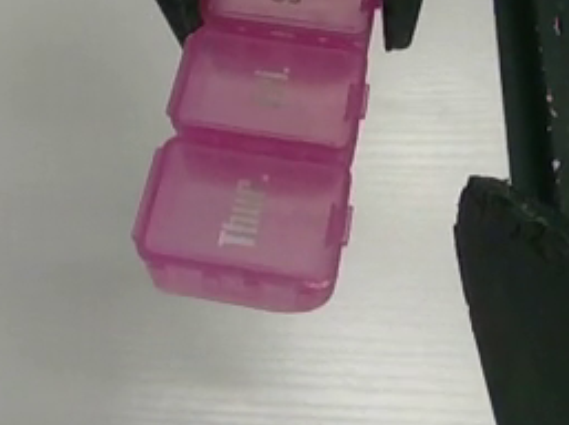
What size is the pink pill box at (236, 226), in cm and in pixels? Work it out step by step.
True size ≈ 3.9 cm
Edge pixels: (140, 210), (343, 244)
Size in the image = √((343 − 140)² + (244 − 210)²) = 206 px
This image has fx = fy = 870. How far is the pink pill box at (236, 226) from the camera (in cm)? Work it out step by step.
Depth = focal length × true size / size in the image = 870 × 3.9 / 206 = 16.5 cm
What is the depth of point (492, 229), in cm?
13.0
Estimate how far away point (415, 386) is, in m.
0.34
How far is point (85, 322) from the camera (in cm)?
34.9
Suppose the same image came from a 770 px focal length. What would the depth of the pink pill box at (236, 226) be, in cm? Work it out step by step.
Depth = focal length × true size / size in the image = 770 × 3.9 / 206 = 14.6 cm
